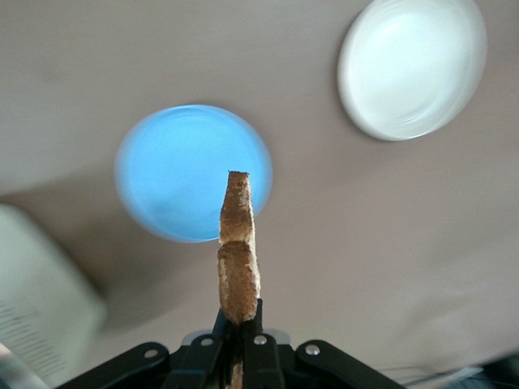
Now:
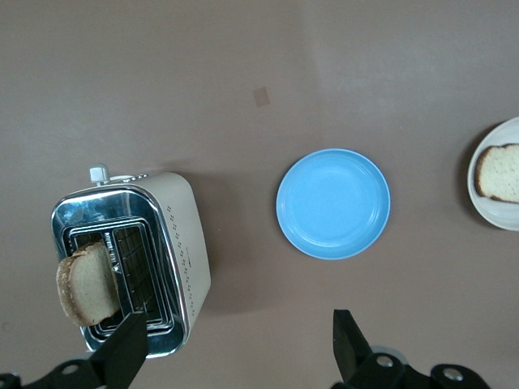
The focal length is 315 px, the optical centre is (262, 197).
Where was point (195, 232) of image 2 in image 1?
[38, 267]
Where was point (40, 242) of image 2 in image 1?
out of view
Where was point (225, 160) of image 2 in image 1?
[47, 164]
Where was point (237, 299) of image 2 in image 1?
[141, 308]
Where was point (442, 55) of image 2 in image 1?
out of view
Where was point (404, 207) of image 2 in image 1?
[286, 149]
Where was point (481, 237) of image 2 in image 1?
[383, 154]
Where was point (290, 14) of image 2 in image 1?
out of view
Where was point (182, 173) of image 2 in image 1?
[1, 197]
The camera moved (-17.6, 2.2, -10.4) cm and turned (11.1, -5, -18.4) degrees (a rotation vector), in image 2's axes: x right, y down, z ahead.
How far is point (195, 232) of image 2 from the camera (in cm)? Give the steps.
In image 1: (38, 267)
Lens distortion: small
With the camera's turn undone = (38, 267) rotated by (-11.1, 5, 18.4) degrees = (49, 256)
Parallax in x = 49 - 195 = -146 px
Pixels from centre = 49 - 262 = -213 px
Depth = (focal length · move right - pixels from centre · move ahead) / parallax = (315 · (-17.6) - (-213) · (-10.4)) / (-146) = (-5544 - 2215.2) / (-146) = -7759.2 / (-146) = 53.1 cm
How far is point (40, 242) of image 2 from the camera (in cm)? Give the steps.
In image 1: out of view, so can't triangulate
Estimated depth ≈ 60.4 cm
